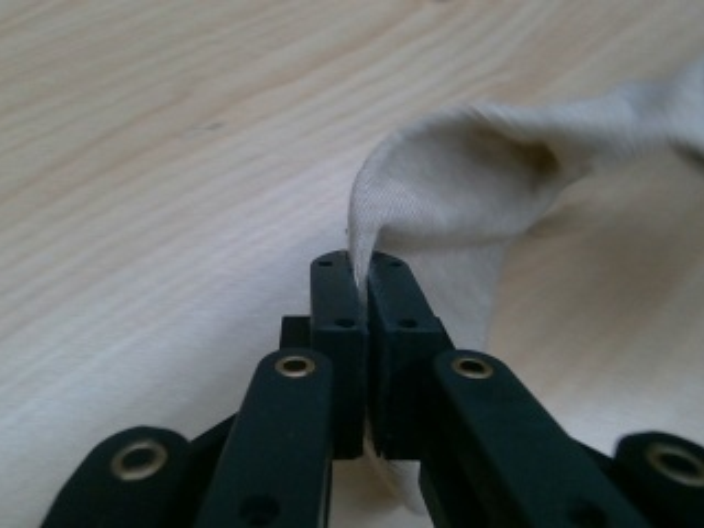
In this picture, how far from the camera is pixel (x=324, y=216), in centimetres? In camera coordinates, pixel (x=324, y=216) has a depth of 16.8cm.
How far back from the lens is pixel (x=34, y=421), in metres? In this image, the depth of pixel (x=34, y=421) is roughly 0.120m.
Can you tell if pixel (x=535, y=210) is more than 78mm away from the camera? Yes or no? Yes
